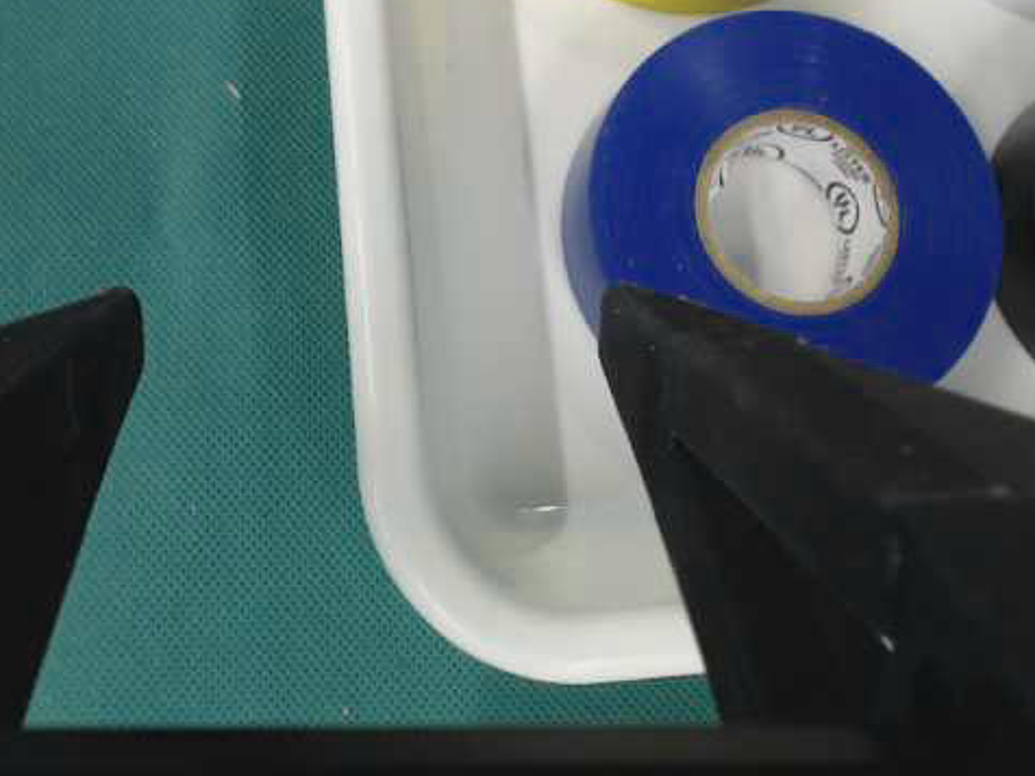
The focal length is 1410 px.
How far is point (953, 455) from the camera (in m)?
0.10
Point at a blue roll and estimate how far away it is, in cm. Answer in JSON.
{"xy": [636, 192], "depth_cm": 24.4}
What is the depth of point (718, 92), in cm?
25.0
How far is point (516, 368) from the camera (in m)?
0.25
